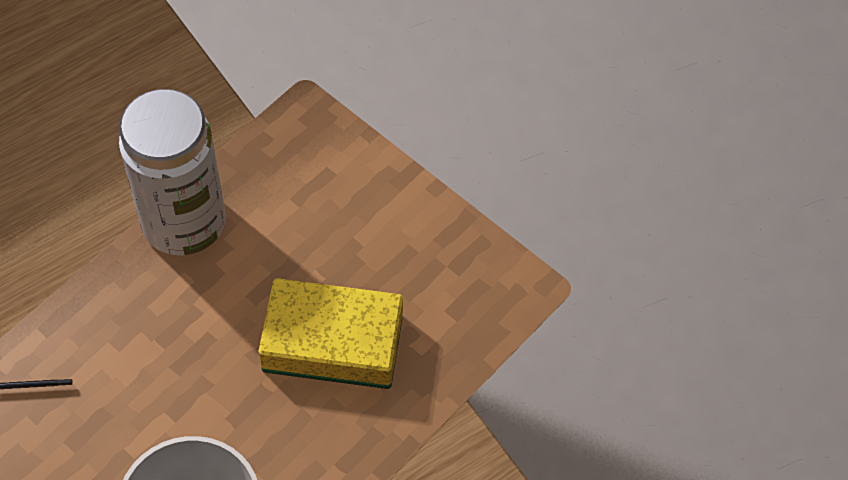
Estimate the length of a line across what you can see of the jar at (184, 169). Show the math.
Actual size ≈ 6.1 cm
Edge pixels: (128, 180), (216, 164)
Apparent size = sqrt((216 - 128)^2 + (180 - 164)^2) = 89 px
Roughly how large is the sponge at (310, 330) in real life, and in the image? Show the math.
Actual size ≈ 9.4 cm
Edge pixels: (264, 324), (398, 342)
Apparent size = sqrt((398 - 264)^2 + (342 - 324)^2) = 135 px
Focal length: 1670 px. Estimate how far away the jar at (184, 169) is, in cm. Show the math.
Depth = focal length * actual size / apparent size = 1670 * 6.1 / 89 = 114.5 cm
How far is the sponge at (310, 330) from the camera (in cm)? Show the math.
Depth = focal length * actual size / apparent size = 1670 * 9.4 / 135 = 116.3 cm
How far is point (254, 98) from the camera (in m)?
2.235
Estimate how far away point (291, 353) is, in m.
1.154
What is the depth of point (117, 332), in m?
1.197
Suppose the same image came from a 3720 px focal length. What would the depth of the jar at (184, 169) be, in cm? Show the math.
Depth = focal length * actual size / apparent size = 3720 * 6.1 / 89 = 255.0 cm
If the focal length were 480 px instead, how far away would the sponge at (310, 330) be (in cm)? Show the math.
Depth = focal length * actual size / apparent size = 480 * 9.4 / 135 = 33.4 cm
